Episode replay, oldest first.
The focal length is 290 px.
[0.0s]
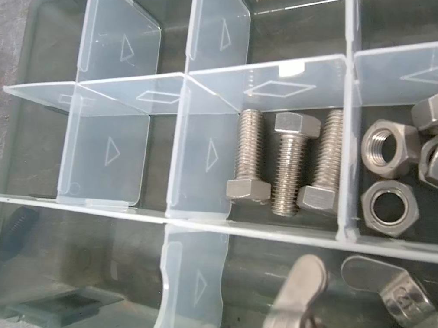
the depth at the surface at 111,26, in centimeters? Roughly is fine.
roughly 19 cm
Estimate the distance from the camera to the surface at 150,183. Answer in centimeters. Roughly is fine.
roughly 22 cm
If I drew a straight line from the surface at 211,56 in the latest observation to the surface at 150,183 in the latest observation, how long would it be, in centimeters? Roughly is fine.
roughly 10 cm
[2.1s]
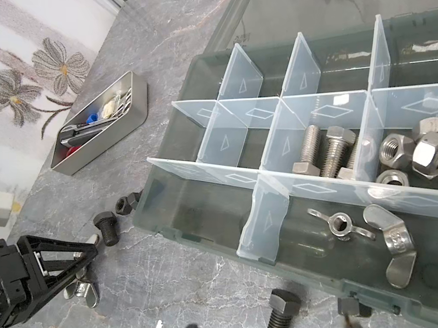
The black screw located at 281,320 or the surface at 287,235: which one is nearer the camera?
the black screw located at 281,320
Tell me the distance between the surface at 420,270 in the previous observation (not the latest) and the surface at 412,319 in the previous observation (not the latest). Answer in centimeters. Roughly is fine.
roughly 2 cm
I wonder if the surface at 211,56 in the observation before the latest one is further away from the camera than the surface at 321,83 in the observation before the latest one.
yes
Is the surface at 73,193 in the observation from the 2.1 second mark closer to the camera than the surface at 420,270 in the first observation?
no
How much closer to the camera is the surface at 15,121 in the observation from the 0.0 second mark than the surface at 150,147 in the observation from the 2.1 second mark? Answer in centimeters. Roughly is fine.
22 cm
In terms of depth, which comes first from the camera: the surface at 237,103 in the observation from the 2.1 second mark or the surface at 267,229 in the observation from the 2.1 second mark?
the surface at 267,229 in the observation from the 2.1 second mark
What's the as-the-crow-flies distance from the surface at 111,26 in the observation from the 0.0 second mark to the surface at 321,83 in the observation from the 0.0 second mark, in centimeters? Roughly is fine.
roughly 13 cm
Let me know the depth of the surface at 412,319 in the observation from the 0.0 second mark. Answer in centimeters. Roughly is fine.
roughly 11 cm
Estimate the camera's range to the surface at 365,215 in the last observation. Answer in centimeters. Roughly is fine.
roughly 20 cm
